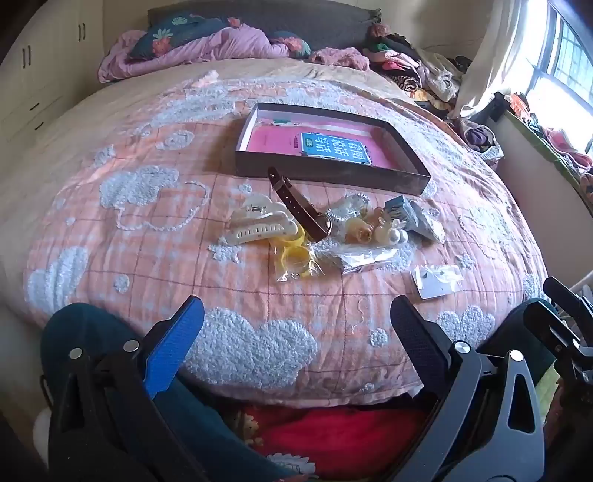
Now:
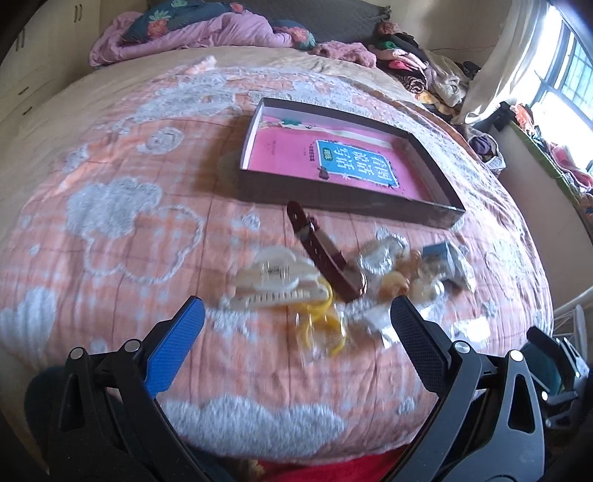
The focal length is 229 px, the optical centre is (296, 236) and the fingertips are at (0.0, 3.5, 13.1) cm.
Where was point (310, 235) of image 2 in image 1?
[282, 186]
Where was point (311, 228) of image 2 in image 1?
[283, 183]
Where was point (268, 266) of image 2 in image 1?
[252, 206]
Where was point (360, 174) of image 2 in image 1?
[336, 155]
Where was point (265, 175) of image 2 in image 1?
[254, 154]
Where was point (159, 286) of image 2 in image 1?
[176, 232]
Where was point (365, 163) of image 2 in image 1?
[342, 147]
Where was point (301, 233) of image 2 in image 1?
[276, 186]
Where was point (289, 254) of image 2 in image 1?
[268, 200]
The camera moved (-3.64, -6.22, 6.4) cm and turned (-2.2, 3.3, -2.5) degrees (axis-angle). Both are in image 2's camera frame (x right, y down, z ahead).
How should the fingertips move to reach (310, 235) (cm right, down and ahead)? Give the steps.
Match in image 1: (282, 186)
Lens distortion: small
Without the rotation = (282, 186) rotated by (2.2, -3.3, 2.5) degrees = (271, 176)
Shift in y = 176 - 235 = -59 px
Pixels from centre = 176 - 236 = -60 px
Depth = (focal length * move down - pixels from centre * move ahead) / shift = (229 * (-6.22) - (-60) * 6.4) / (-59) = (-1424.38 - (-384)) / (-59) = -1040.38 / (-59) = 17.6 cm
Right of the camera = (x - centre x) * depth / focal length = (310 - 296) * 17.6 / 229 = 1.1 cm
Down from the camera = (y - centre y) * depth / focal length = (235 - 236) * 17.6 / 229 = -0.1 cm
Offset = (right, down, depth) - fingertips = (1.1, -0.1, 17.6) - (0.0, 3.5, 13.1) = (1.1, -3.6, 4.5) cm
Between the fingers? no
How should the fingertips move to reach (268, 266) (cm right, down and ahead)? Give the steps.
Match in image 1: (252, 206)
Lens distortion: small
Without the rotation = (252, 206) rotated by (2.2, -3.3, 2.5) degrees = (239, 194)
Shift in y = 194 - 266 = -72 px
Pixels from centre = 194 - 236 = -42 px
Depth = (focal length * move down - pixels from centre * move ahead) / shift = (229 * (-6.22) - (-42) * 6.4) / (-72) = (-1424.38 - (-268.8)) / (-72) = -1155.58 / (-72) = 16.0 cm
Right of the camera = (x - centre x) * depth / focal length = (268 - 296) * 16.0 / 229 = -2.0 cm
Down from the camera = (y - centre y) * depth / focal length = (266 - 236) * 16.0 / 229 = 2.1 cm
Offset = (right, down, depth) - fingertips = (-2.0, 2.1, 16.0) - (0.0, 3.5, 13.1) = (-2.0, -1.4, 2.9) cm
Between the fingers? no
